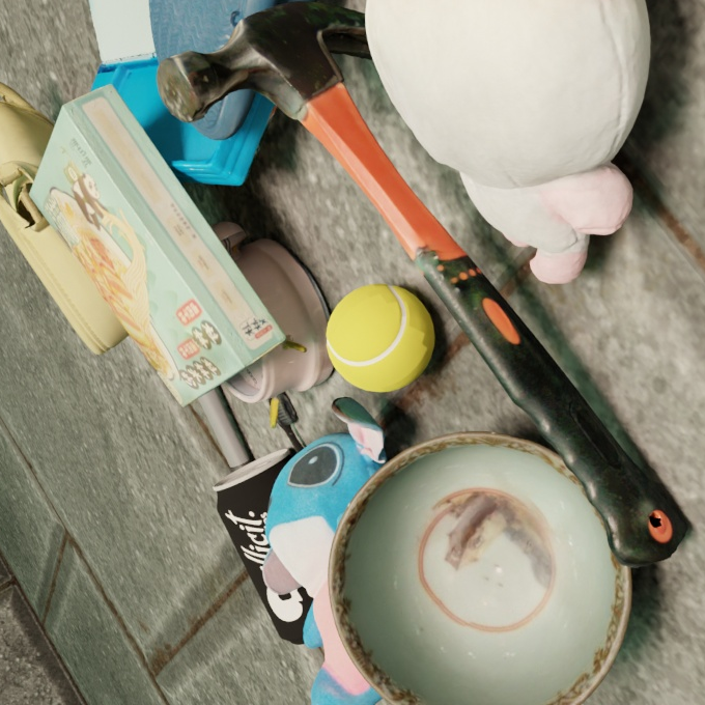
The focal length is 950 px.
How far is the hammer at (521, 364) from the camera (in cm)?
46.9
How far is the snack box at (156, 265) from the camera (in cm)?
64.2
